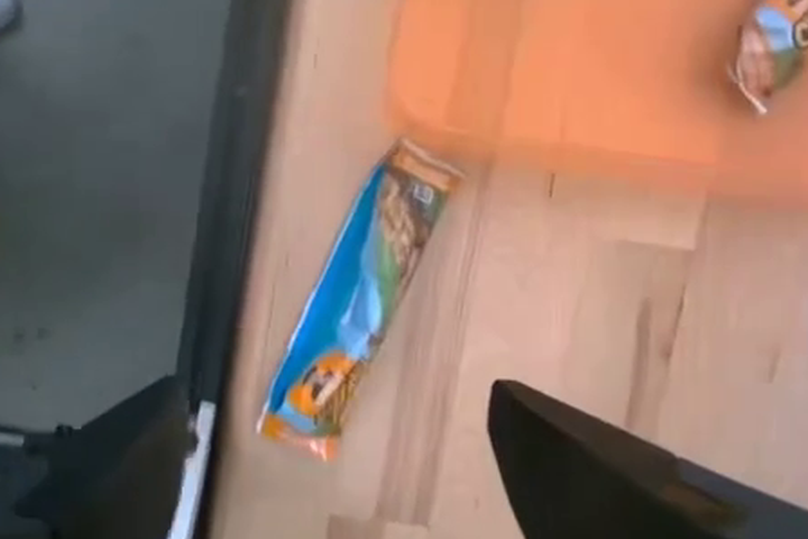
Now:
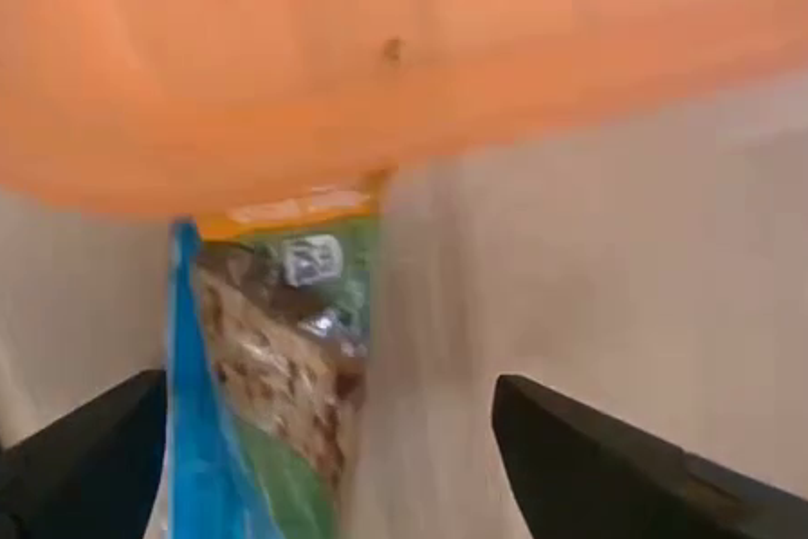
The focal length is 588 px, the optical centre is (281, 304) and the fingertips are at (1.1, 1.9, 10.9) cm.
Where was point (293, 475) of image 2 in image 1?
[388, 260]
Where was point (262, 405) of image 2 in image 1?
[389, 230]
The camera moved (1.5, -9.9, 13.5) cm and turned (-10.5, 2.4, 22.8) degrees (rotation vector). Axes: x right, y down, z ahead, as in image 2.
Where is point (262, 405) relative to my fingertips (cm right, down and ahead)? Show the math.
In image 1: (389, 230)
Lens distortion: small
With the camera's turn undone = (389, 230) rotated by (10.5, -2.4, -22.8) degrees = (308, 87)
Disparity in y = 87 - 405 = -318 px
Pixels from centre = 87 - 304 = -217 px
Depth = (focal length * move down - pixels from centre * move ahead) / disparity = (588 * (-9.9) - (-217) * 13.5) / (-318) = (-5821.2 - (-2929.5)) / (-318) = -2891.7 / (-318) = 9.1 cm
Right of the camera = (x - centre x) * depth / focal length = (262 - 281) * 9.1 / 588 = -0.3 cm
Down from the camera = (y - centre y) * depth / focal length = (405 - 304) * 9.1 / 588 = 1.6 cm
From the fingertips = (right, down, depth) - fingertips = (-0.3, 1.6, 9.1) - (1.1, 1.9, 10.9) = (-1.4, -0.3, -1.8) cm
If I closed now, would that point be between the fingertips? yes
